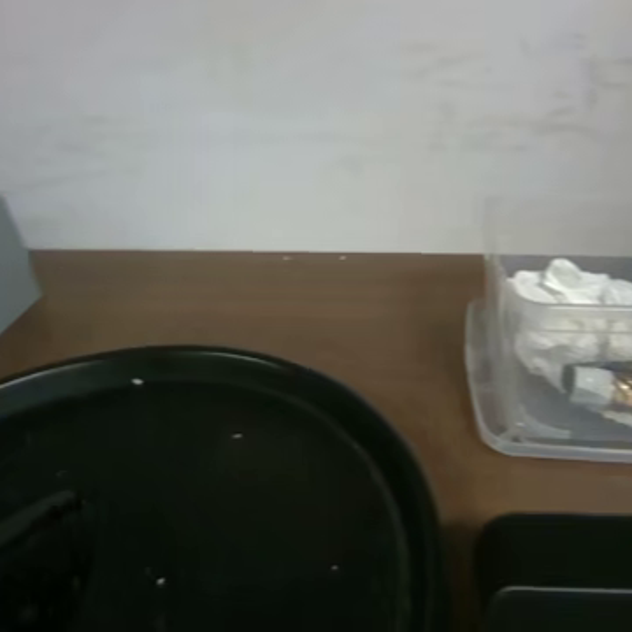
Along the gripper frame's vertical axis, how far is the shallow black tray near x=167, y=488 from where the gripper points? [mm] You'd move 157 mm down.
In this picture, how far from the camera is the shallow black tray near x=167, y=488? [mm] About 329 mm.
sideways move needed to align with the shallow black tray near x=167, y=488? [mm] It's 113 mm left.
